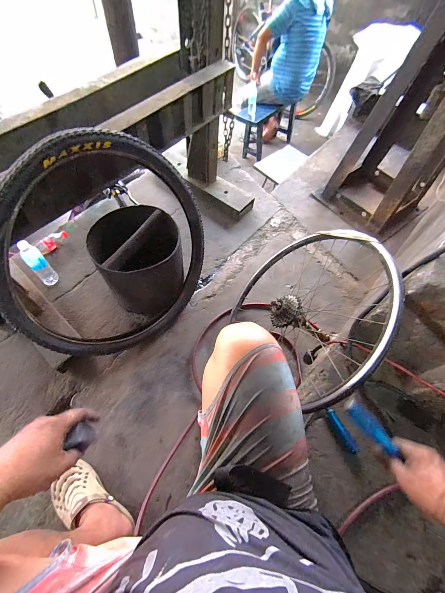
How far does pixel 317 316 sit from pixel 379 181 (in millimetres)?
970

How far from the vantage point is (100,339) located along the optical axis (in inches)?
37.49

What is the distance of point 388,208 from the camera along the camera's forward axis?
120.7cm

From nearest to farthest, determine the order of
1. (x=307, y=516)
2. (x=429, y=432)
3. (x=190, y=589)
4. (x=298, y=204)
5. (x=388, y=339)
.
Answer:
1. (x=190, y=589)
2. (x=307, y=516)
3. (x=388, y=339)
4. (x=429, y=432)
5. (x=298, y=204)

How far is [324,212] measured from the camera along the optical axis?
4.621ft

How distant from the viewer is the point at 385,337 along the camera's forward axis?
55.5cm

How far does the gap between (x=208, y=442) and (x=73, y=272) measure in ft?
3.170

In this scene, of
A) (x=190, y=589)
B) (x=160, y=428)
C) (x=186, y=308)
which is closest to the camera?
(x=190, y=589)

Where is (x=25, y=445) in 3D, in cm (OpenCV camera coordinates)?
(-25.8, 19.6, 31.8)

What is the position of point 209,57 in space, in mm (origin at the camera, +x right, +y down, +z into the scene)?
(-48, -774, 907)

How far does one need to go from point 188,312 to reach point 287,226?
0.656 metres

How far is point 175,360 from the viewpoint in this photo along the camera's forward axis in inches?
37.26

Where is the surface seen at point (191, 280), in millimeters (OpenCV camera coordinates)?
(-126, -56, 1012)

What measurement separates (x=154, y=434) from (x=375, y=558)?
618mm

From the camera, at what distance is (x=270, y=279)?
44.03 inches

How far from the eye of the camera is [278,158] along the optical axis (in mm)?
2032

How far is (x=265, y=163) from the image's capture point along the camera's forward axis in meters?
2.011

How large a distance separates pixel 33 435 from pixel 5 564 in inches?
8.58

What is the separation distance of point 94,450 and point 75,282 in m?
0.667

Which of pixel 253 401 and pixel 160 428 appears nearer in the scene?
pixel 253 401

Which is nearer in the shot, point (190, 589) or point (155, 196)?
point (190, 589)

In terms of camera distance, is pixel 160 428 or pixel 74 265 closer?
pixel 160 428

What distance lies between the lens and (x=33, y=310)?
0.846 m
